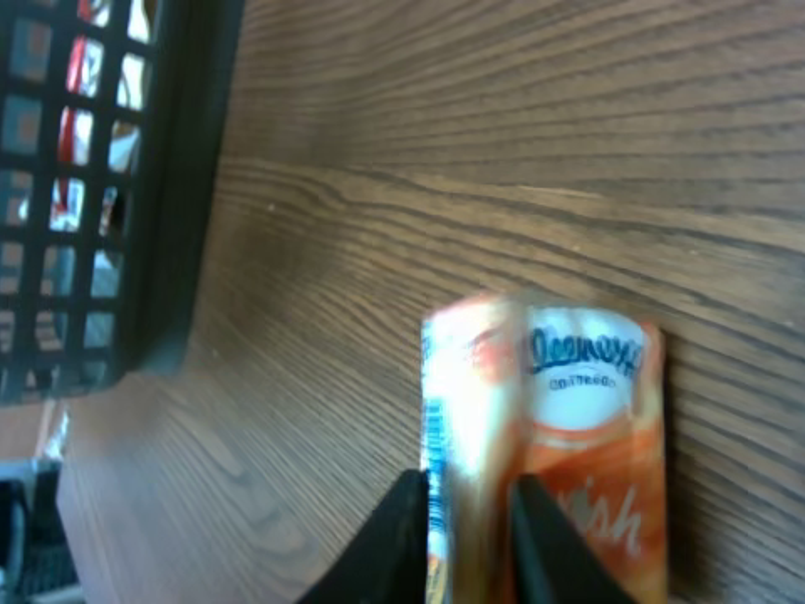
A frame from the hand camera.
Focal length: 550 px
How far does the TCP still need to travel forward to reach the level of the orange Kleenex tissue pack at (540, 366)?
about 15 millimeters

Robot, how far up or down in your own frame do you need to shift to line up with the orange Kleenex tissue pack?
up 18 millimeters

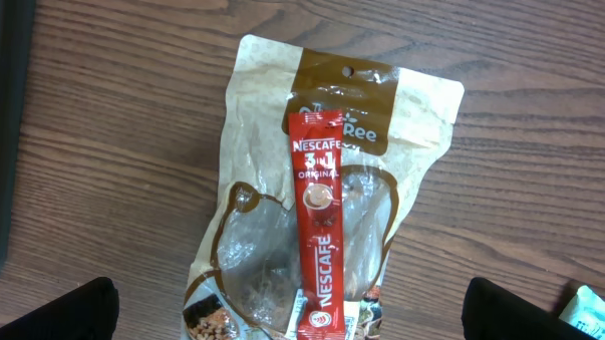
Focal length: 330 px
How far does the TCP still need to travel forward to reach the level of the snack pouch at (398, 103)?
about 148 millimeters

Robot, how far up or down in your own frame do you need to shift to line up with the snack pouch at (398, 103)?
up 23 millimeters

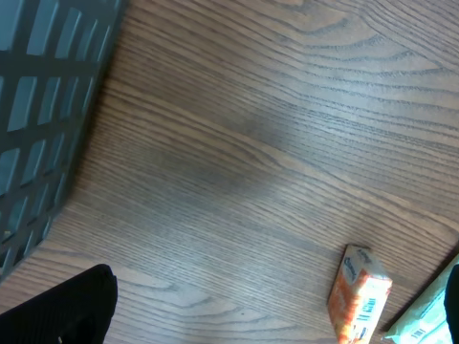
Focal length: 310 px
How far does the TCP still need to travel forward to reach the level of the packet at (422, 326)?
about 139 millimeters

Robot, how far up or down in your own frame do you need to shift to line up with the orange Kleenex tissue pack?
down 121 millimeters

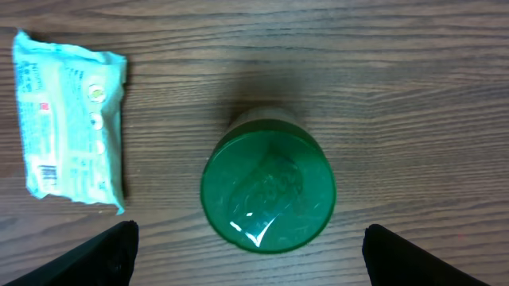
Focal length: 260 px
How far does the TCP still need to travel forward to reach the level of the packet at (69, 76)?
about 104 millimeters

Robot, how far up or down in your own frame do you need to shift to line up with the packet?
up 40 millimeters

